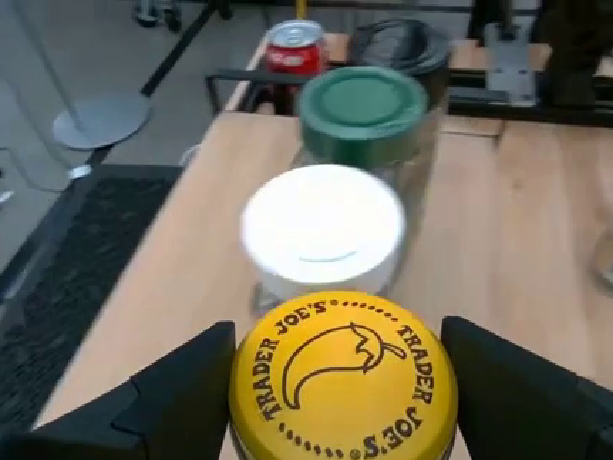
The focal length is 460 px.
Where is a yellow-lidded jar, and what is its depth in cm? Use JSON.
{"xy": [342, 392], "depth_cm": 9.1}
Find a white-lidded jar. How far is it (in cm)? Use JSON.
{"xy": [320, 227], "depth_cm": 12.8}
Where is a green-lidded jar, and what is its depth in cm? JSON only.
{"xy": [364, 110], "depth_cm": 15.8}
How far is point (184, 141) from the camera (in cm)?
180.0
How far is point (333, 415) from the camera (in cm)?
8.8
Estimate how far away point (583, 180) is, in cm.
47.8
